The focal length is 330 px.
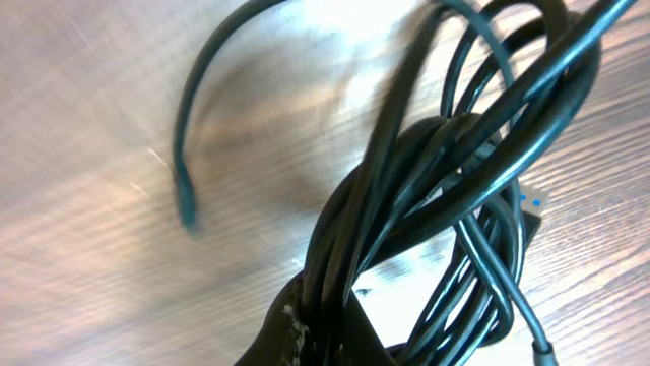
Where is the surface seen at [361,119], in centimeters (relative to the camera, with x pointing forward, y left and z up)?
(15.5, -1.7, 3.0)

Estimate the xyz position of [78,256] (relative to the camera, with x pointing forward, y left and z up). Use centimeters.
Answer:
(16.6, 12.6, -3.7)

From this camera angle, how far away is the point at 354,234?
0.260 ft

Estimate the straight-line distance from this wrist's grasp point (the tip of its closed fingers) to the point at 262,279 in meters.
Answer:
0.092

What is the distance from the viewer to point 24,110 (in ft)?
0.467

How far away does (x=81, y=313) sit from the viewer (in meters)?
0.177

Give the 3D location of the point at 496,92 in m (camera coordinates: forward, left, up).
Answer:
(0.171, -0.089, 0.048)

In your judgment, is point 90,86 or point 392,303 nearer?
point 90,86

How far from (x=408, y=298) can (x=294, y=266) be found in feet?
0.229

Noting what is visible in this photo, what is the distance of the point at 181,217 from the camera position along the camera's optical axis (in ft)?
0.537

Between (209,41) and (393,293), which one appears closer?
(209,41)

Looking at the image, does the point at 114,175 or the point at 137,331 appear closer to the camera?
the point at 114,175

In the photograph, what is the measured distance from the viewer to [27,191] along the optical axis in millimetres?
153

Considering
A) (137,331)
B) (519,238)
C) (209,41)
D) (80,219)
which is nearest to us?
(519,238)

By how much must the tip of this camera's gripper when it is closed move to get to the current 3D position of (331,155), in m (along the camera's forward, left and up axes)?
(0.064, -0.004, 0.047)

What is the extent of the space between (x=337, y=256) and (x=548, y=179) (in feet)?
0.493

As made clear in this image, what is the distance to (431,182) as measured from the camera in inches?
3.25

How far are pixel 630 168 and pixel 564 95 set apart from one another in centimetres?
15.6

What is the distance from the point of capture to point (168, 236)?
0.546 feet

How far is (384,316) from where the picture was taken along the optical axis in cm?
19.4

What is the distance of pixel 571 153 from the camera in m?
0.170

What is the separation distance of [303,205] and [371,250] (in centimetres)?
9.0

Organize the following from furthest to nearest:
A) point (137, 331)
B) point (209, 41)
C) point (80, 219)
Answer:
point (137, 331) → point (80, 219) → point (209, 41)

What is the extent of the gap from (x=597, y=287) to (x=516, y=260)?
0.453ft

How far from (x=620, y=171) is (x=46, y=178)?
290 mm

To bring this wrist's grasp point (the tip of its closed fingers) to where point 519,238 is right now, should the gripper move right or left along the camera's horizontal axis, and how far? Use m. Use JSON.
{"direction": "right", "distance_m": 0.066}

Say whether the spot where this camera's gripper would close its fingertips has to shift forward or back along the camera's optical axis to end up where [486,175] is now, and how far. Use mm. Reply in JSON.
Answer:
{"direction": "back", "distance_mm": 23}
